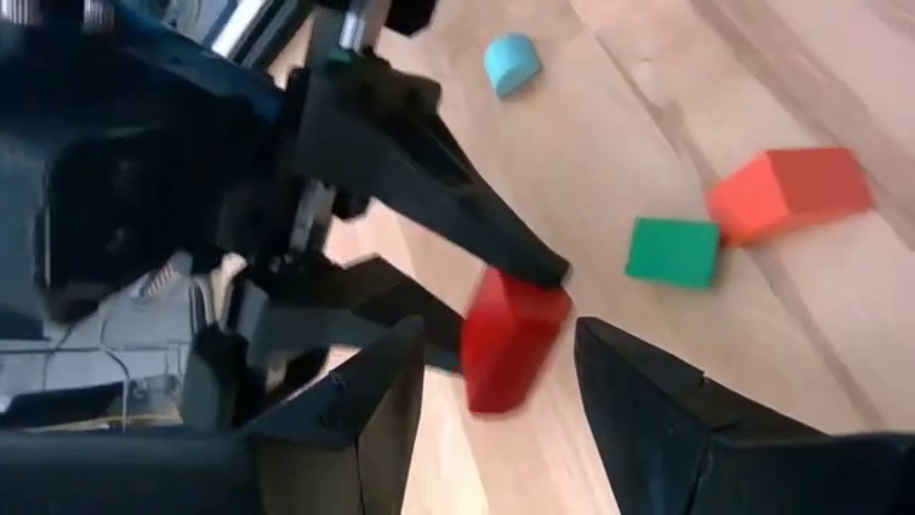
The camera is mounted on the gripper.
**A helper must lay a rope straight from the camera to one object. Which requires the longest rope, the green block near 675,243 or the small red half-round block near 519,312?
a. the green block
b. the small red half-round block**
a.

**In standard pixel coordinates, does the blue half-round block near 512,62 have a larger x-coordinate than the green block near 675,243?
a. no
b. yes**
a.

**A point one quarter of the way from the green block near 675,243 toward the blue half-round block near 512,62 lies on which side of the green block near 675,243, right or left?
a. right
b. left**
b.

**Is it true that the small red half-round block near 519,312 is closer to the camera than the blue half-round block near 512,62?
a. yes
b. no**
a.

